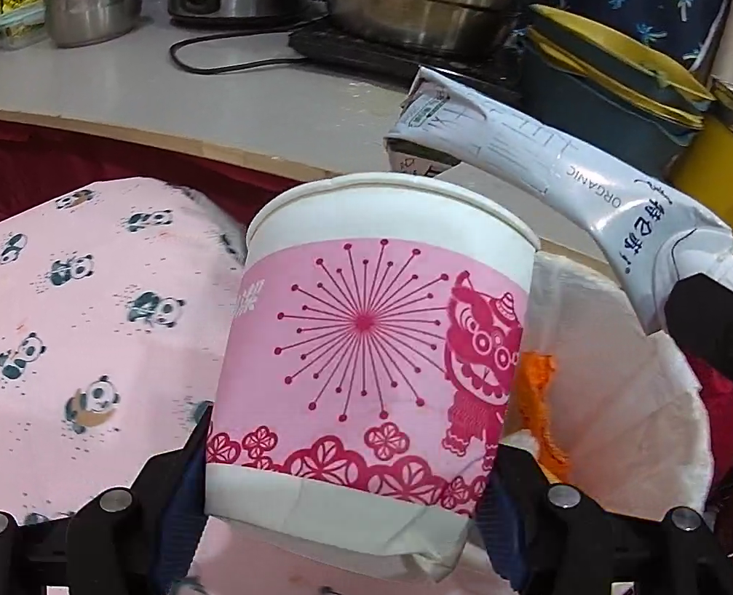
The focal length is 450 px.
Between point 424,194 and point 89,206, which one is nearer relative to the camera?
point 424,194

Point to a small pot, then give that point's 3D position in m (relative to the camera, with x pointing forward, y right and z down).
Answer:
(90, 3), at (0.474, -0.410, -0.451)

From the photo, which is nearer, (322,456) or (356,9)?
(322,456)

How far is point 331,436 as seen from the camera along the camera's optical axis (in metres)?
0.083

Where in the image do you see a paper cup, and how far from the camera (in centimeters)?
(372,373), 8.7 centimeters

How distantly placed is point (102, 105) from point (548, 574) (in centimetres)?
50.5

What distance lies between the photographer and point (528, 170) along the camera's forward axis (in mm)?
108

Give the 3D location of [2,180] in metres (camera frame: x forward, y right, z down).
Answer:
(0.547, -0.604, -0.198)

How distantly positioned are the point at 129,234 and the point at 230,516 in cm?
26.6

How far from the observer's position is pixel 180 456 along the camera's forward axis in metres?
0.090

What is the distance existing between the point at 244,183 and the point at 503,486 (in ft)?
1.150

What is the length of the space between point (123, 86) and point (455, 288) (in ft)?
1.616

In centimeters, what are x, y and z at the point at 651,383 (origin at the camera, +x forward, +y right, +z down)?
(29.3, 22.3, 6.7)

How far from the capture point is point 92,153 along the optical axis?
41.0cm

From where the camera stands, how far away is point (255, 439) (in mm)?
86

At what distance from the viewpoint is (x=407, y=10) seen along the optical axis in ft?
1.409

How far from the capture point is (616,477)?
0.998 ft

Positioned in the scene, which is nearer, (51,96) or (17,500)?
(17,500)

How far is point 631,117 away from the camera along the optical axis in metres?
0.351
